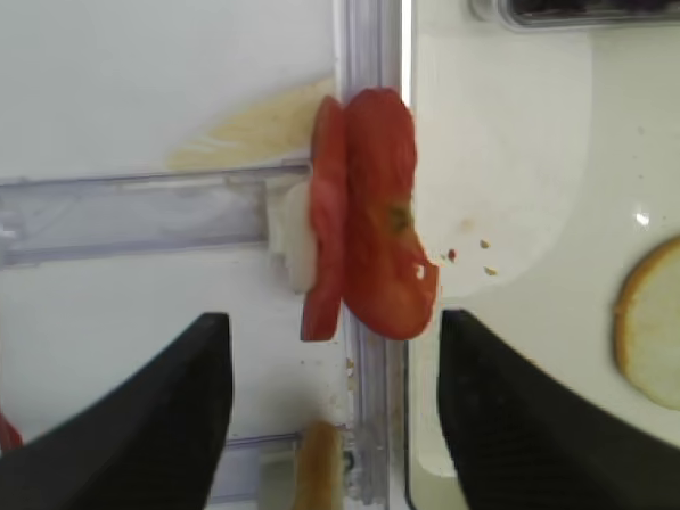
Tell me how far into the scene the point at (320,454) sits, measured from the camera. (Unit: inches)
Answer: 8.8
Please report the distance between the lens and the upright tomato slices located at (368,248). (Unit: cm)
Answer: 20.0
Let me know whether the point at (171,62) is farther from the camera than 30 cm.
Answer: No
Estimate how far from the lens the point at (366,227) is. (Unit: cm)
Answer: 19.9
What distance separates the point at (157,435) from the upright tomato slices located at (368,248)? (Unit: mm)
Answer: 132
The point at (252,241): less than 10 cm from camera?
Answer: No
